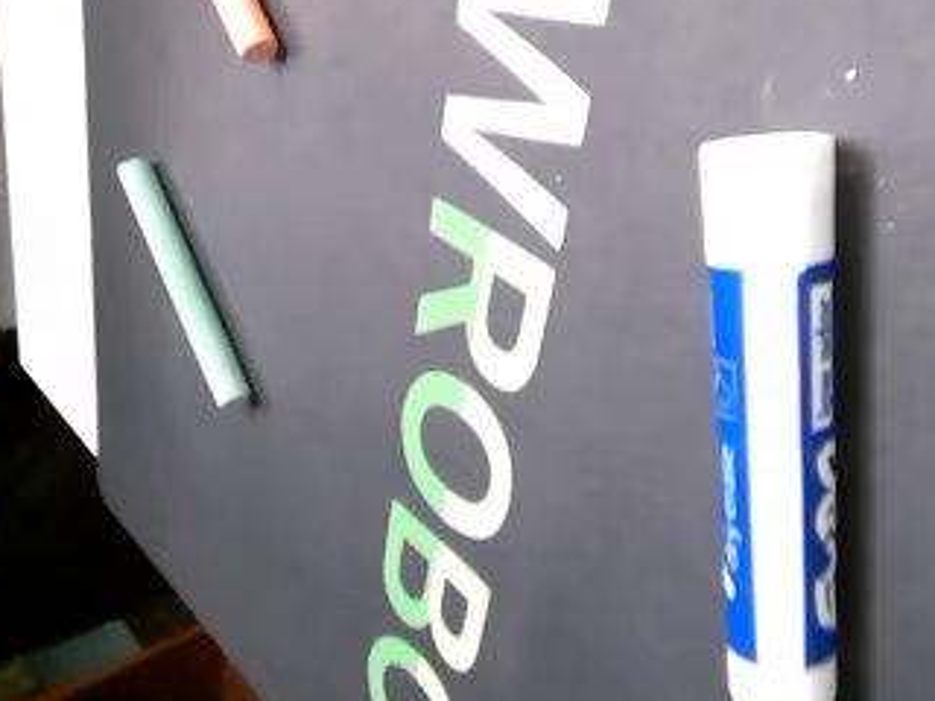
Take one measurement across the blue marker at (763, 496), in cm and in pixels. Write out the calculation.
True span ≈ 1.6 cm
Endpoints: (720, 497), (834, 496)
Apparent span = √((834 - 720)² + (497 - 496)²) = 114 px
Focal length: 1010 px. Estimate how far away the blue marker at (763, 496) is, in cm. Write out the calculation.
Distance from the camera = focal length × true span / apparent span = 1010 × 1.6 / 114 = 14.2 cm
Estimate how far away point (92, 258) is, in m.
0.34
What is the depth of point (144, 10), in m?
0.28
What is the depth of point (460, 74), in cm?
19.5
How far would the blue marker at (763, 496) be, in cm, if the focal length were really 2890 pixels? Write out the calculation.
Distance from the camera = focal length × true span / apparent span = 2890 × 1.6 / 114 = 40.6 cm
